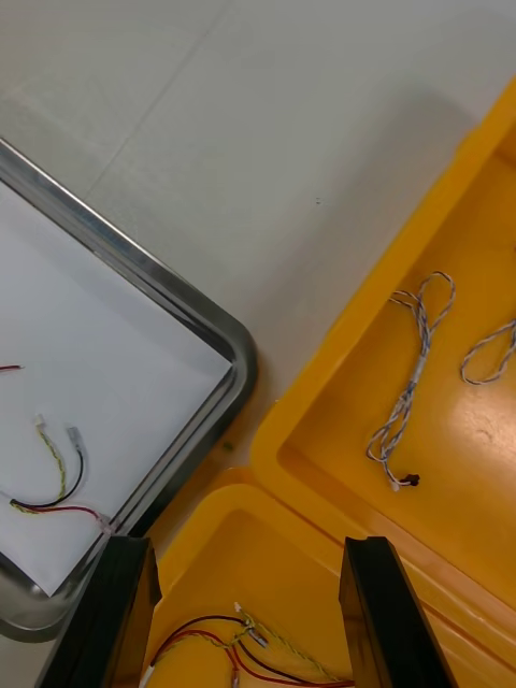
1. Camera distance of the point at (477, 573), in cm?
about 30.8 cm
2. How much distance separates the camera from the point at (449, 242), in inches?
about 12.3 in
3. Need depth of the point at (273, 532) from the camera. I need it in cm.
about 30.6 cm
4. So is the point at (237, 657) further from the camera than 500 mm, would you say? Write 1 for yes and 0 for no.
0
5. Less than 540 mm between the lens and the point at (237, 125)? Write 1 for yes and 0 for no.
1
